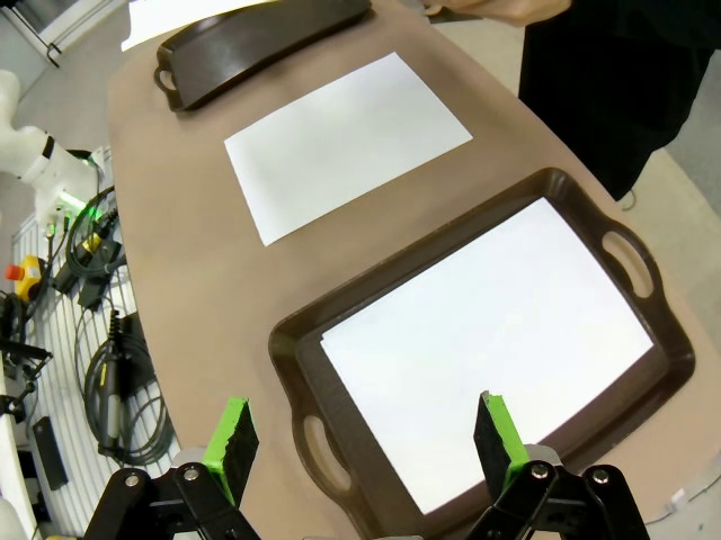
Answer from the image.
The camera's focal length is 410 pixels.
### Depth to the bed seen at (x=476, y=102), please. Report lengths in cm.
I'd need a view that shows the bed, and this one doesn't.

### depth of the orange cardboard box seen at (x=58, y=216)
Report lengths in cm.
I don't see any orange cardboard box in this image.

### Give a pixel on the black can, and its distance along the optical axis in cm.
I can't find the black can in this picture.

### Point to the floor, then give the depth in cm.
(x=692, y=242), 114.5 centimetres

